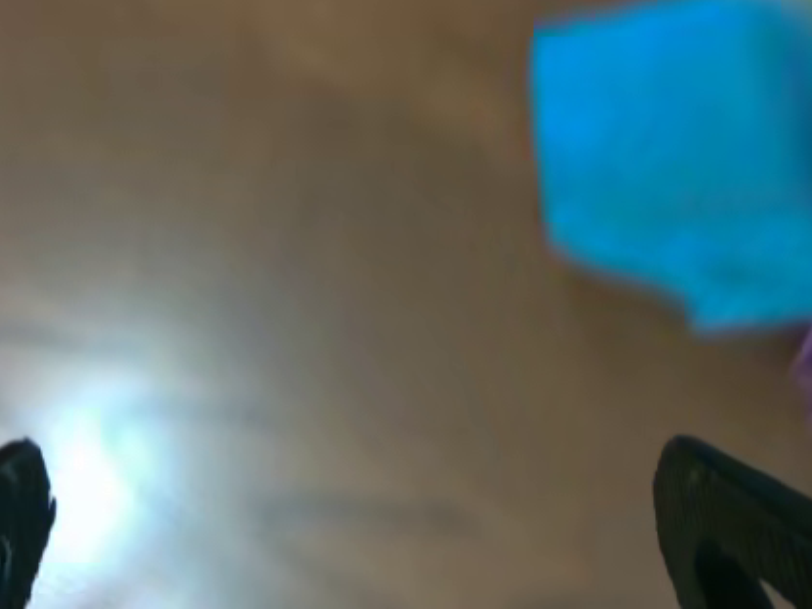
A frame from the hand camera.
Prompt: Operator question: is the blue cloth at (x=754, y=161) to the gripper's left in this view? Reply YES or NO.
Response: NO.

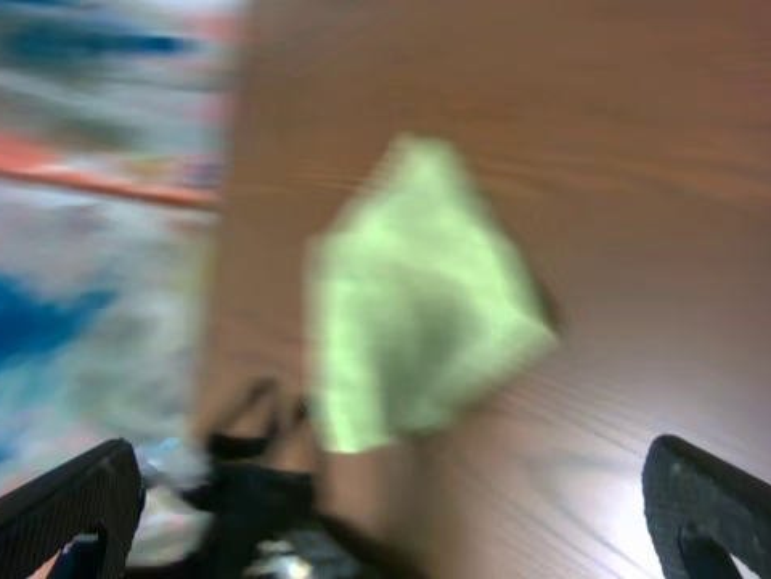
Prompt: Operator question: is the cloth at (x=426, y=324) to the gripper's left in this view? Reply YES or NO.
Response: NO.

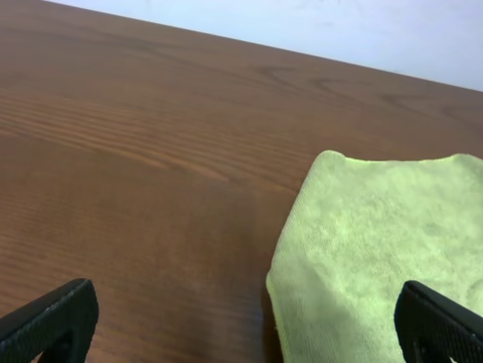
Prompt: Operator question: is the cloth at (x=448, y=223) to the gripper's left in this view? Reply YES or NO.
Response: NO.

